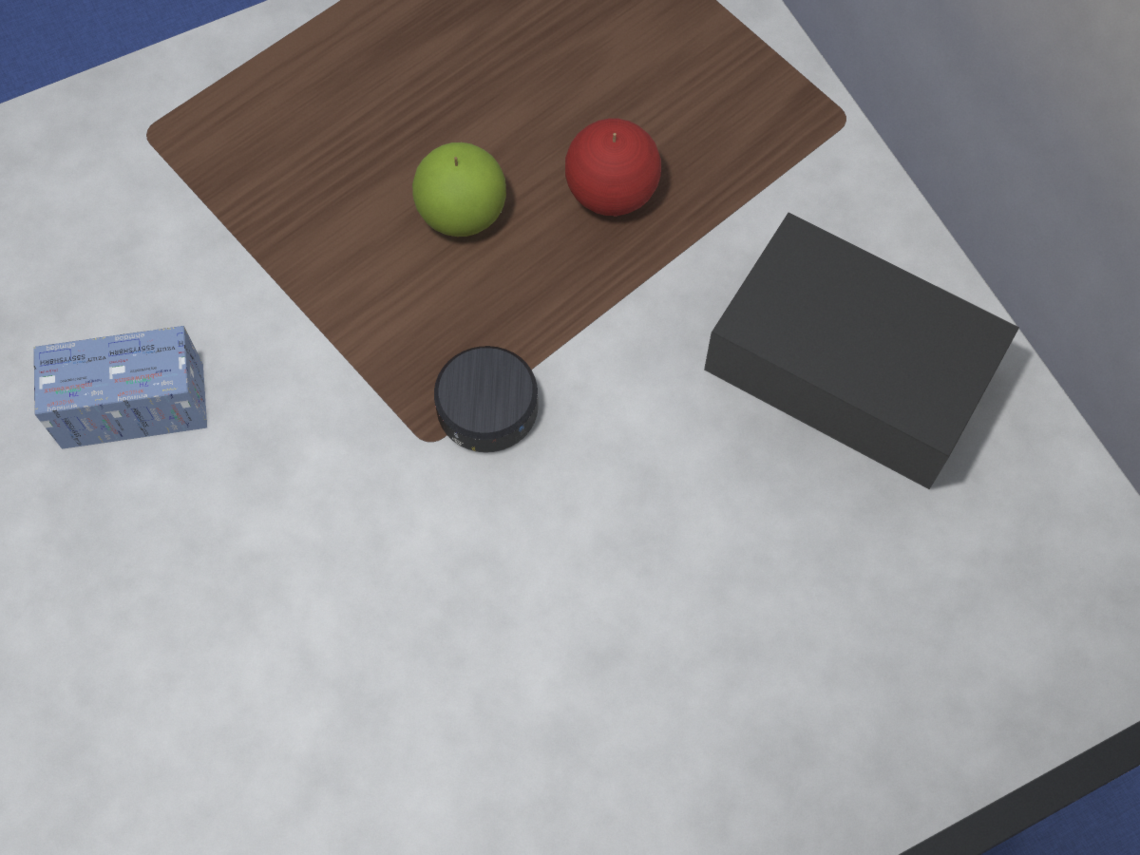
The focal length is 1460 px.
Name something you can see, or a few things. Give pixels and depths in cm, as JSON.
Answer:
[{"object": "can", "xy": [486, 399], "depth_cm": 119.2}]

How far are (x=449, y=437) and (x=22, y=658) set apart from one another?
376 millimetres

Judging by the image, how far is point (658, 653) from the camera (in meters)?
1.14

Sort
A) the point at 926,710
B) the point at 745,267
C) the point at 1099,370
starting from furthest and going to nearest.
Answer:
the point at 1099,370 > the point at 745,267 > the point at 926,710

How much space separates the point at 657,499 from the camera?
119.5cm

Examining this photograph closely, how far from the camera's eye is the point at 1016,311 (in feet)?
5.03

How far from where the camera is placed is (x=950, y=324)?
1184 millimetres

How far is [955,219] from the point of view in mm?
1570

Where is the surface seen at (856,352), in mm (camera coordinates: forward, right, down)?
(1173, 229, -60)

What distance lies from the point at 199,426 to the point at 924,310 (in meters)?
0.60

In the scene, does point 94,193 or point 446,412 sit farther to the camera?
point 94,193

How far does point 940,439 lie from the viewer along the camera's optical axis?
114.2cm

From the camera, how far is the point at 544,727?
44.01 inches

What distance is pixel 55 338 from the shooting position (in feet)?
4.12

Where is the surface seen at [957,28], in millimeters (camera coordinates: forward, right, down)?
(1408, 372, -384)

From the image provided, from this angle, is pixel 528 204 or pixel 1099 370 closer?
pixel 528 204

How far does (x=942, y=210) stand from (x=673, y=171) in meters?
0.41

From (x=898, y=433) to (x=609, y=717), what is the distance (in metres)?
0.32
